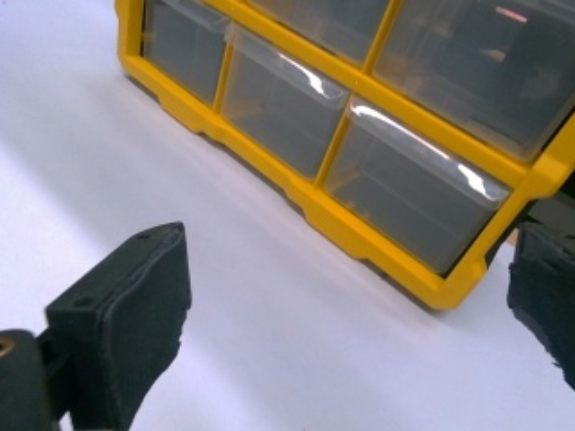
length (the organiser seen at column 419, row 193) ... 11.2 cm
